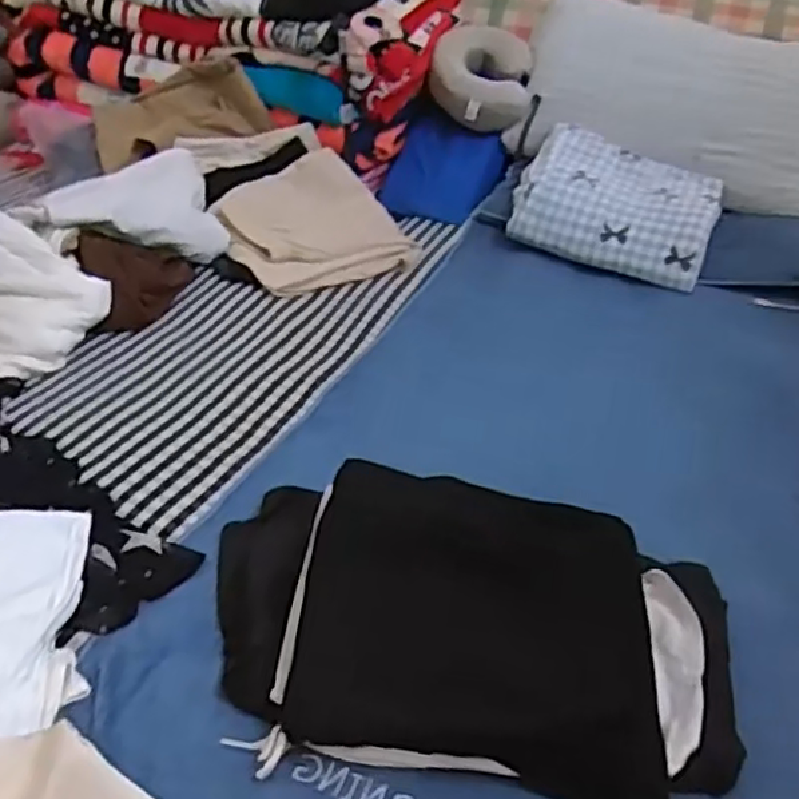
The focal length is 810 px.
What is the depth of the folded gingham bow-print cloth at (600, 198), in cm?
157.6
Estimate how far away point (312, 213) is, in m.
1.470
